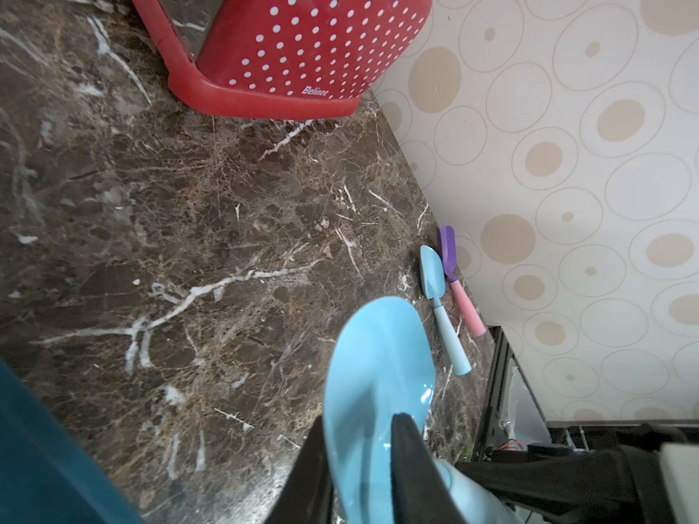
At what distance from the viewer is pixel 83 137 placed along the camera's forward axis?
214 millimetres

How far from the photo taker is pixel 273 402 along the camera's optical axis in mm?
250

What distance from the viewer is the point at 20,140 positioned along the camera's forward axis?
190 mm

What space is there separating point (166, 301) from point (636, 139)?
0.672 metres

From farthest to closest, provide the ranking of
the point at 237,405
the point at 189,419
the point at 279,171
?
the point at 279,171 → the point at 237,405 → the point at 189,419

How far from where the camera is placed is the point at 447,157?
2.006 ft

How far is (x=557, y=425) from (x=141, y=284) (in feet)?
2.980

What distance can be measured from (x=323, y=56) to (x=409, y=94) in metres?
0.377

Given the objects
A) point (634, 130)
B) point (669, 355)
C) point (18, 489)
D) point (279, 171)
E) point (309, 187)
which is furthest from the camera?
point (669, 355)

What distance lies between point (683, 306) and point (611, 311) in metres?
0.099

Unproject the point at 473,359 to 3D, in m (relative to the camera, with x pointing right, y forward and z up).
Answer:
(0.232, 0.537, -0.170)

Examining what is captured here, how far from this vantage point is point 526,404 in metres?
0.636

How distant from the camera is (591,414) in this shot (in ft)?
2.156

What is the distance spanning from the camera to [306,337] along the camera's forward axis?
0.962 ft

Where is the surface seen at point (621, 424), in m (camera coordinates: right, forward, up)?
(0.610, 0.629, -0.341)

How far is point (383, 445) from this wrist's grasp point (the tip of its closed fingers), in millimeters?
9

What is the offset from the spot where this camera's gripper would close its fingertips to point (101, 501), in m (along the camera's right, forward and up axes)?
(-0.100, 0.022, -0.036)

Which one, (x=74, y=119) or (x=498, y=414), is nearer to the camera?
(x=74, y=119)

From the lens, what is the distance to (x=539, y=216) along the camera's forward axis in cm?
56.3

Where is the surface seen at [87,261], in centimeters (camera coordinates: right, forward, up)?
(-16.7, 19.5, 0.0)

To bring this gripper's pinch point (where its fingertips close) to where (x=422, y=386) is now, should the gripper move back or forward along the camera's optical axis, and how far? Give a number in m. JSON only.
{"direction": "forward", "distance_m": 0.025}

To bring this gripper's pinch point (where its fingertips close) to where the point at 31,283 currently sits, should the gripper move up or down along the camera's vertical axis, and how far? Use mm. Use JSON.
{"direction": "up", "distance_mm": 39}

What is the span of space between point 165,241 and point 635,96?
658 mm

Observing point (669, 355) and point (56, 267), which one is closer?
point (56, 267)

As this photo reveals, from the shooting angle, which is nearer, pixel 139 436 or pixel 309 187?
pixel 139 436

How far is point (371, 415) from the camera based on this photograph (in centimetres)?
9.3

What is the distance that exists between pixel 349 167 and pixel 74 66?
294 millimetres
